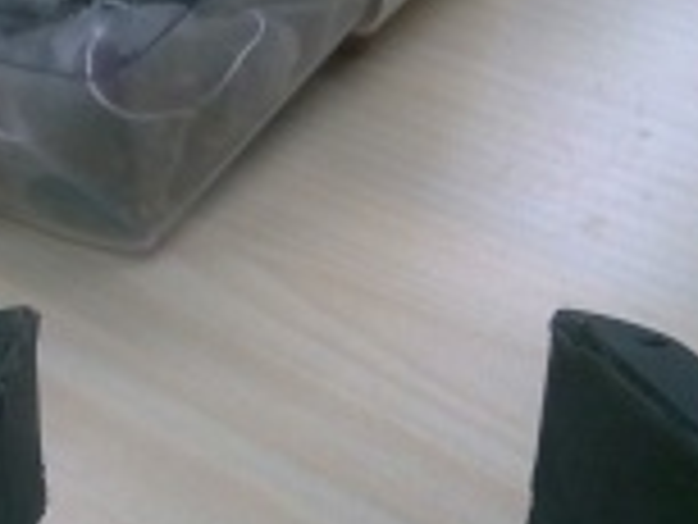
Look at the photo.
(1) Please report the distance between the lens and the spot at pixel column 380, row 489.
Solution: About 20.9 cm
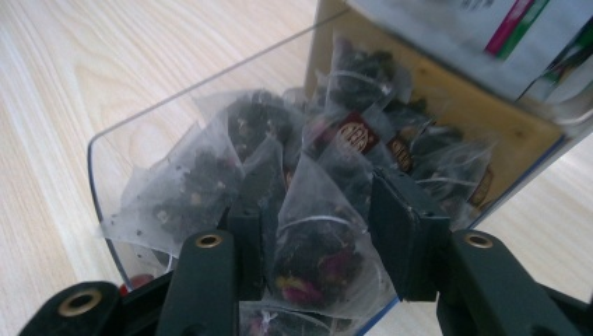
(2) Please report the distance between the lens and the spot at pixel column 497, row 129.
Solution: About 13.1 cm
